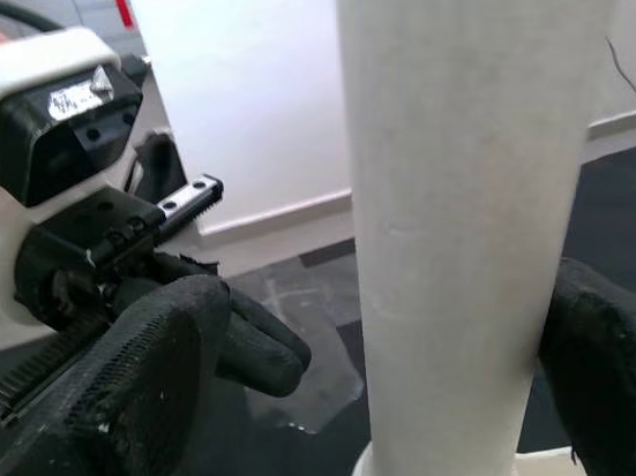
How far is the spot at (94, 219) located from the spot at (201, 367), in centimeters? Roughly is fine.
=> My estimate is 11cm.
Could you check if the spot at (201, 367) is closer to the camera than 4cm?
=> no
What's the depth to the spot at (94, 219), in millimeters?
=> Around 167mm.
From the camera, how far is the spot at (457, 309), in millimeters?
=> 71mm, roughly.
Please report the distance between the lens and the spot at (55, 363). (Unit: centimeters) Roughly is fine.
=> Roughly 16cm from the viewpoint.
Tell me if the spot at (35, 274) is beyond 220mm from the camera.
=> no
